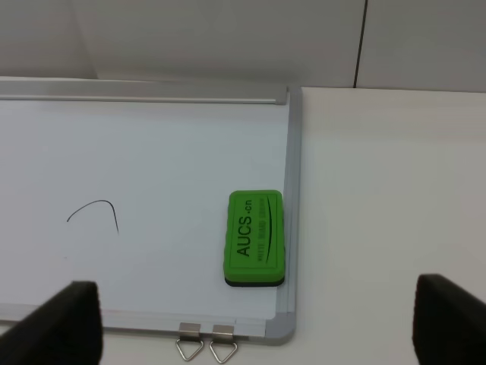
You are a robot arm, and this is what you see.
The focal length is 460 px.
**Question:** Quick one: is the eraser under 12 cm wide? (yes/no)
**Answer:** yes

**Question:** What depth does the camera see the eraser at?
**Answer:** ~46.6 cm

